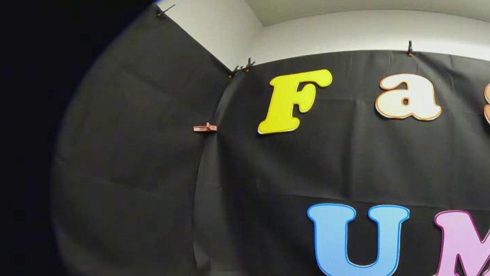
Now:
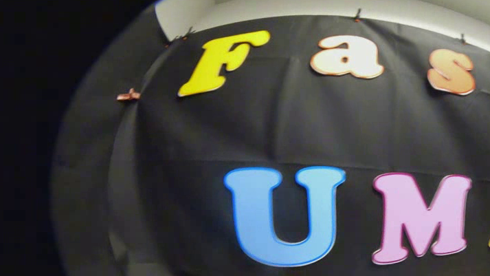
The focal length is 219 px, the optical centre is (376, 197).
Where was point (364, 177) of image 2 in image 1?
[426, 214]
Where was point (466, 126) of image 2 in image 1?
out of view
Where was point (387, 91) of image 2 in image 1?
[446, 131]
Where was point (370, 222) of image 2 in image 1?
[429, 252]
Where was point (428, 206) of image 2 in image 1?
[482, 239]
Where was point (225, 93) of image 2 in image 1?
[300, 133]
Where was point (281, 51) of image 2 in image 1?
[346, 92]
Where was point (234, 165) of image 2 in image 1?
[315, 200]
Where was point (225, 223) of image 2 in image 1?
[305, 245]
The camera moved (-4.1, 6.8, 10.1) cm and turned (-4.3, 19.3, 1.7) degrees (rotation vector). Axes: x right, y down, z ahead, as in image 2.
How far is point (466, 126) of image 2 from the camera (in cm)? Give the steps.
Same point in image 1: out of view, so can't triangulate
Estimated depth ≈ 69.7 cm
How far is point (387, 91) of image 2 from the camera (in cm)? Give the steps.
Same point in image 1: (446, 131)
Lens distortion: too large to triangulate
Estimated depth ≈ 63.6 cm
